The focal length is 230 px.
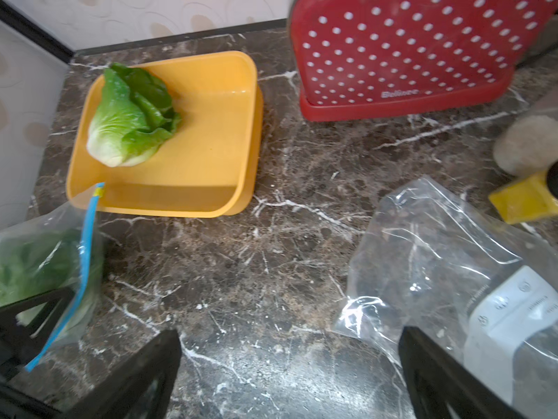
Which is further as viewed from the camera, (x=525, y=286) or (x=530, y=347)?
(x=530, y=347)

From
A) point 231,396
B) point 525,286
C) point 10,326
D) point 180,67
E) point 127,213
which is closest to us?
point 525,286

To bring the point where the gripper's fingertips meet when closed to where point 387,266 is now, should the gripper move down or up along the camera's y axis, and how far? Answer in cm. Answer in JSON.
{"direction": "down", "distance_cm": 2.3}

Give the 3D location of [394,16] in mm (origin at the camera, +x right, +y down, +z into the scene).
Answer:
(106, -165, 208)

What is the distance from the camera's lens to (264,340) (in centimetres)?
35.2

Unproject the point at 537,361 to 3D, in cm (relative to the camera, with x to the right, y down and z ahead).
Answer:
(29.6, 16.2, 25.4)

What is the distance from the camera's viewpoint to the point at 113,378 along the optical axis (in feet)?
0.231

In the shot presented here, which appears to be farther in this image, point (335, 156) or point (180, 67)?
point (180, 67)

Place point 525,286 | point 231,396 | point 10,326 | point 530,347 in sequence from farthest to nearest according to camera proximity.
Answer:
1. point 231,396
2. point 10,326
3. point 530,347
4. point 525,286

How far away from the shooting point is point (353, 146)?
35.8 centimetres

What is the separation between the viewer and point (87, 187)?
1.481ft

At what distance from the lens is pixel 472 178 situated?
30.1 cm

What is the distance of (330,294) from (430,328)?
12.9 cm

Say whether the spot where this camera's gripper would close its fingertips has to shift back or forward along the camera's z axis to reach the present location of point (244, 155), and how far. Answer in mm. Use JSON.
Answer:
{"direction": "forward", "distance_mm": 234}

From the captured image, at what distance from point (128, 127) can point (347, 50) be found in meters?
0.353

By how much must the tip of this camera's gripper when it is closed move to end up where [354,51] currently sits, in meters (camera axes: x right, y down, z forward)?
(0.077, -0.208, 0.151)

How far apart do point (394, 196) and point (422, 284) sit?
0.376 feet

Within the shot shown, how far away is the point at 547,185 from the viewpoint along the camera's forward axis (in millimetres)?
204

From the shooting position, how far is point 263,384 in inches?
13.46

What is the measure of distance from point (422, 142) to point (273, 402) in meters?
0.406

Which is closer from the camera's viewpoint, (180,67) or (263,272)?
(263,272)

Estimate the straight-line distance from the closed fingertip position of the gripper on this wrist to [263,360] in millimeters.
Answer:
298

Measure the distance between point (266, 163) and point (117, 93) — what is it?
25.1cm

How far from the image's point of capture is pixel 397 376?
0.292 meters

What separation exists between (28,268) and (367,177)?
1.783ft

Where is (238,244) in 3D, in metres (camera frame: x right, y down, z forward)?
(-0.066, 0.053, 0.391)

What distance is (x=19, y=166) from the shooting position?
1.995 feet
